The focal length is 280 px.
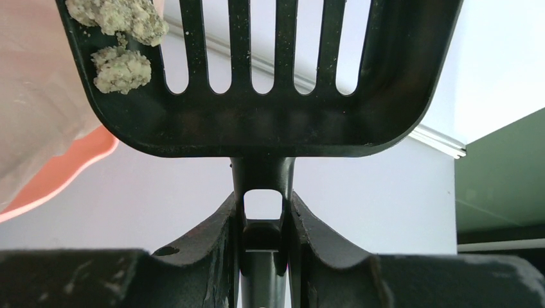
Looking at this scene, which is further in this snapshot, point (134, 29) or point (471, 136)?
point (471, 136)

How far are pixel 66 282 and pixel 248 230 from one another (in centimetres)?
7.8

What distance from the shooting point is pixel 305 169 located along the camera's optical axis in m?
0.651

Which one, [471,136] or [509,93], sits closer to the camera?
[509,93]

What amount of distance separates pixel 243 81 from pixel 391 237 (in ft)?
2.161

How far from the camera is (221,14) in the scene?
2.041 feet

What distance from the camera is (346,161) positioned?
27.18 inches

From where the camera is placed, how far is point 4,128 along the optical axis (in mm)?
93

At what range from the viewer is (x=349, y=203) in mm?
653

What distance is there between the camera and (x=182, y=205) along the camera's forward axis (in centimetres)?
55.1

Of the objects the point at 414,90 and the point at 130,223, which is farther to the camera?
the point at 130,223

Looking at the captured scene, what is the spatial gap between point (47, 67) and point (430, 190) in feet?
2.667

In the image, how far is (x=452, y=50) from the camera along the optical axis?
533 mm

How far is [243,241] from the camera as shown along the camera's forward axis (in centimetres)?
10.8

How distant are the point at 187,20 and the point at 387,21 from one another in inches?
2.69

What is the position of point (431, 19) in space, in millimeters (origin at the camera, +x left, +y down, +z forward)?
(-47, -40, 81)

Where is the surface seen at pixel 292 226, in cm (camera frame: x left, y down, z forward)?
(-0.7, 2.6, 10.2)

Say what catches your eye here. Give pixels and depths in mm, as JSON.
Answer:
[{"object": "black slotted plastic scoop", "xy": [256, 129], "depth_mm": 95}]
